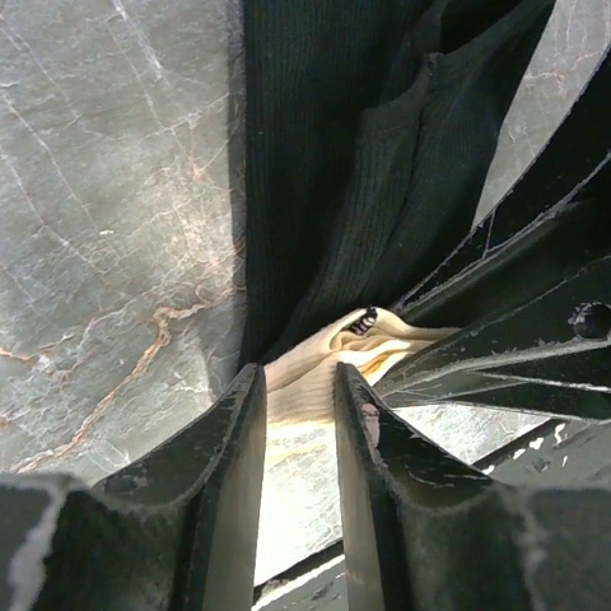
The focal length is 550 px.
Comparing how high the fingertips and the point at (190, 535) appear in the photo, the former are higher.
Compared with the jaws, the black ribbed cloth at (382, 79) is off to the right.
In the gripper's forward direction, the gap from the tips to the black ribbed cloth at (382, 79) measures 3 inches.
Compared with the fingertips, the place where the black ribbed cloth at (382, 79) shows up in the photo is higher.
